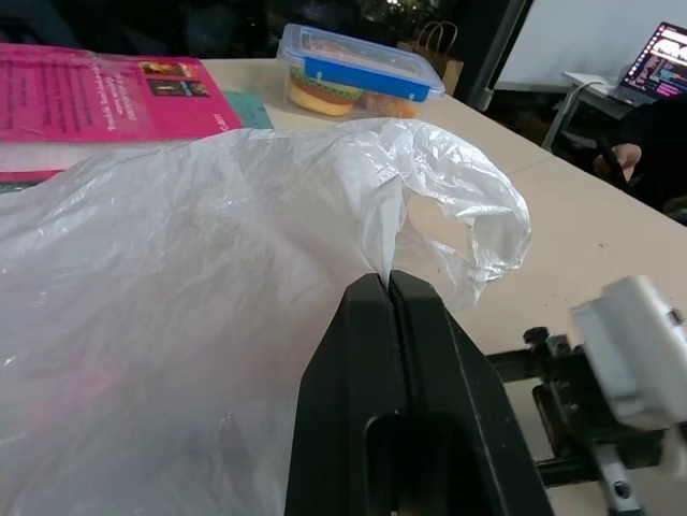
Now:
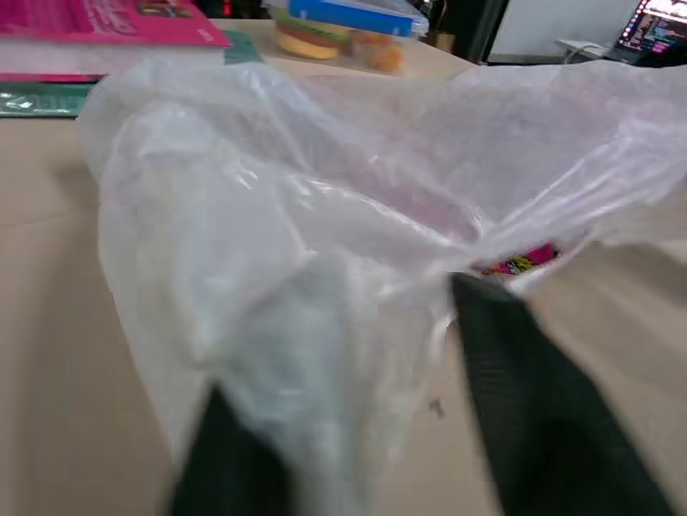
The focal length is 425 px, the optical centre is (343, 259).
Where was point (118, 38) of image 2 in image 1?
[133, 133]
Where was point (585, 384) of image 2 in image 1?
on the gripper
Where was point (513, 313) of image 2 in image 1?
on the gripper
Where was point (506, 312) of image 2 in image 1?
on the gripper
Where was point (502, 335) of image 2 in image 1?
on the gripper
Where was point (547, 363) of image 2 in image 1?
on the gripper
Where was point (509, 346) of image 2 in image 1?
on the gripper
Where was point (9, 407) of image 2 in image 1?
out of view
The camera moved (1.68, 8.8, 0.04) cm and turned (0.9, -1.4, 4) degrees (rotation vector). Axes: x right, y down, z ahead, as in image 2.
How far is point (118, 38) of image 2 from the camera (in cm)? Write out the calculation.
Same point in image 1: (133, 133)
Lens distortion: small
With the camera's turn undone = (133, 133) rotated by (-0.9, 1.4, -4) degrees = (139, 156)
Parallax in y = 156 - 38 = 118 px
Pixels from centre = 156 - 259 = -103 px
Depth = (focal length * move down - pixels from centre * move ahead) / parallax = (425 * 8.8 - (-103) * 0.04) / 118 = (3740 - (-4.12)) / 118 = 3744.12 / 118 = 31.7 cm
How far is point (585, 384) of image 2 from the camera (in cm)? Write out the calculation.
Same point in image 1: it moves with the camera, so can't triangulate
Estimated depth ≈ 6.5 cm
